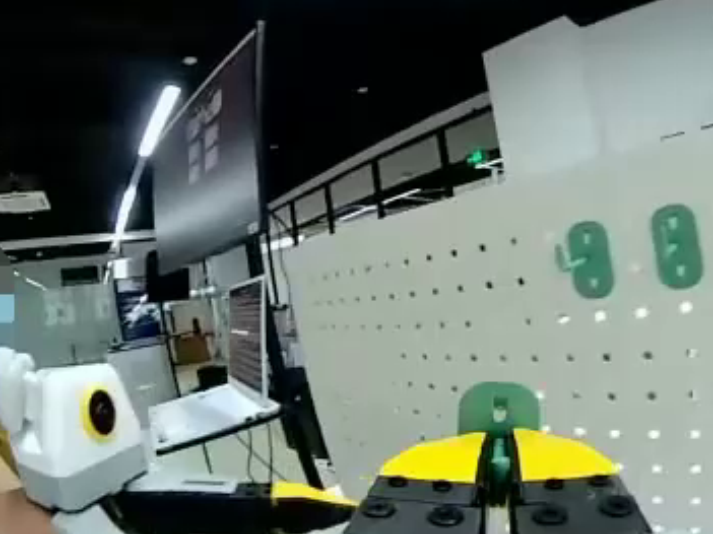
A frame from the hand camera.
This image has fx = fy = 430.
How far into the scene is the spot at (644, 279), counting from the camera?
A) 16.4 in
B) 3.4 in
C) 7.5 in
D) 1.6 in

C

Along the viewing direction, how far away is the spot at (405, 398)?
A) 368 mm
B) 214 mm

A

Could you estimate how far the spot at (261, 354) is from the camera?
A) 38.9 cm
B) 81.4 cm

B

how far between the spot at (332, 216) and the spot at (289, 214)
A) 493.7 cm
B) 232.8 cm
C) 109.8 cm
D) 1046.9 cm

C

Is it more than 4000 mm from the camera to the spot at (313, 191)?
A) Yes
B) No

A

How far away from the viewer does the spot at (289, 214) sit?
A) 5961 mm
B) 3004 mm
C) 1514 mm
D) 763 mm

A

